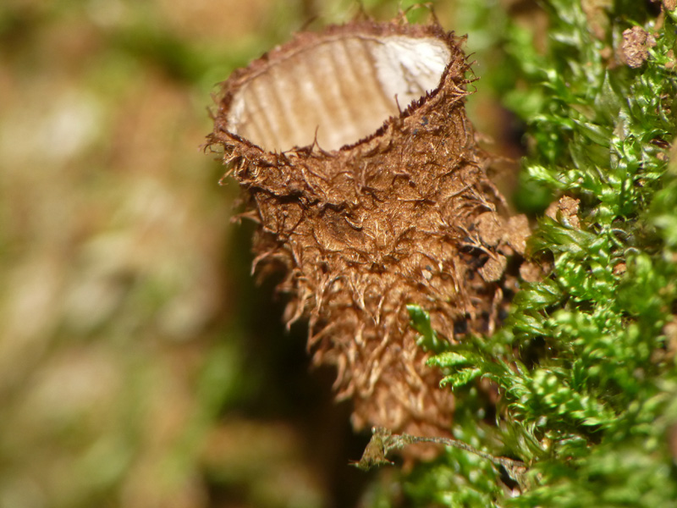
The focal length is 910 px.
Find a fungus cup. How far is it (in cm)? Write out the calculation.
Location: (371, 204)
Edges: (327, 28), (428, 434)
Size in pixels = √((428 - 327)² + (434 - 28)²) = 418 px
Real size ≈ 1.3 cm
Distance from the camera = focal length × real size / size in pixels = 910 × 1.3 / 418 = 2.8 cm
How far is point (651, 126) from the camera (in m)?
0.026
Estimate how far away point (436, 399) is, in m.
0.029
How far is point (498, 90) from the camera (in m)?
0.036
